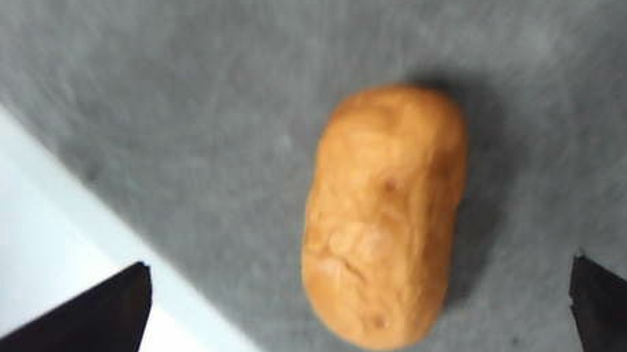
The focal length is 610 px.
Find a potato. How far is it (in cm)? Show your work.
Position in the image: (387, 186)
Edge pixels: (359, 346), (403, 86)
Apparent size = √((403 − 359)² + (346 − 86)²) = 264 px
Actual size ≈ 8.7 cm
Distance from the camera = focal length × actual size / apparent size = 610 × 8.7 / 264 = 20.1 cm
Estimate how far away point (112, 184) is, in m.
0.281
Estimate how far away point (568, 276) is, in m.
0.227
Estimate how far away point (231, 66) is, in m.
0.265
